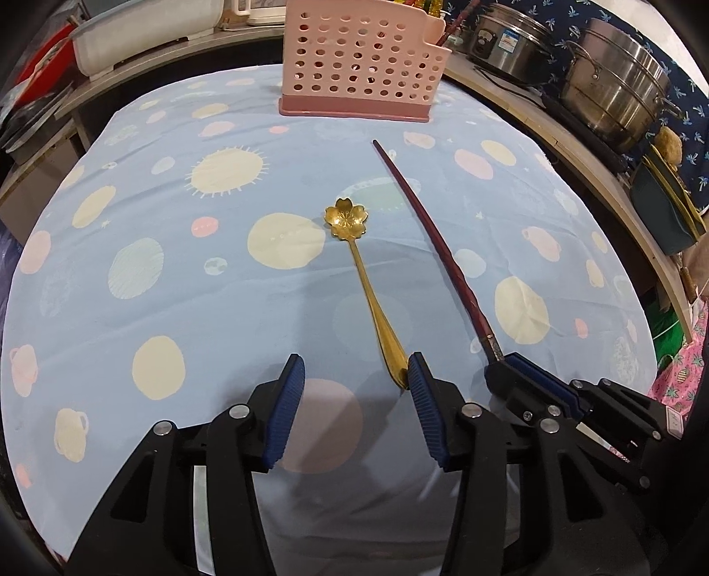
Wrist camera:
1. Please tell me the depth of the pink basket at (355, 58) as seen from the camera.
I'd say 20.7 centimetres.
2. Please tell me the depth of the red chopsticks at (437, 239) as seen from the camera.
I'd say 18.1 centimetres.
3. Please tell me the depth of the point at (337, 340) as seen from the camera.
I'd say 13.7 centimetres.
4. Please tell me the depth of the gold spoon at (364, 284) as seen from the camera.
I'd say 15.7 centimetres.
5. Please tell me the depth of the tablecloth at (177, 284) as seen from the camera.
I'd say 13.7 centimetres.
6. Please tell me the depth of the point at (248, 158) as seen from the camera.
I'd say 20.2 centimetres.
